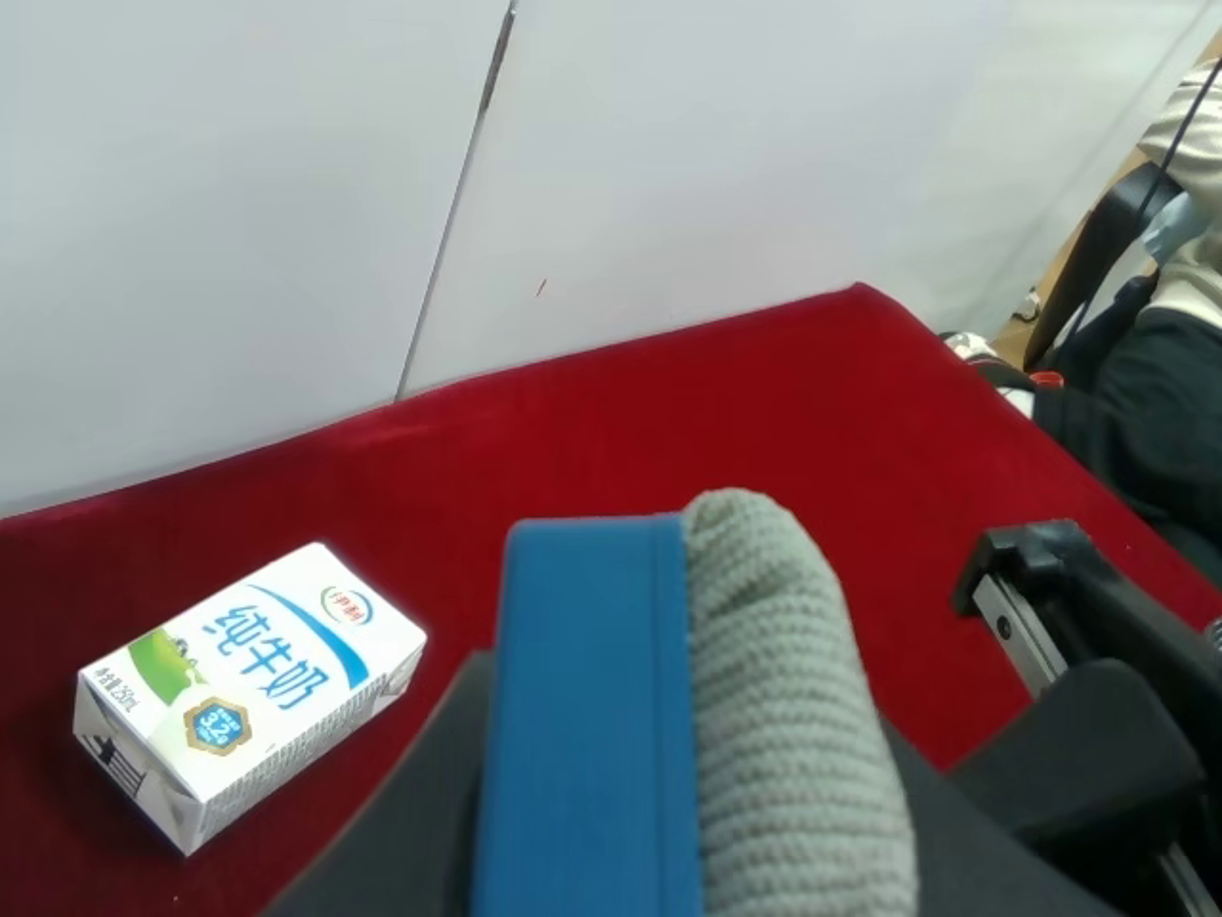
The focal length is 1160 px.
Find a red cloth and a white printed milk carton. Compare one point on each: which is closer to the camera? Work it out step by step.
Red cloth: at (825, 402), depth ≈ 74.8 cm
White printed milk carton: at (201, 715), depth ≈ 39.2 cm
Compare the depths: 39.2 < 74.8
Answer: white printed milk carton
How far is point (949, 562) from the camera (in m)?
0.674
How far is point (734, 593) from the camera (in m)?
0.091
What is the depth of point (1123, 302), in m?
1.375
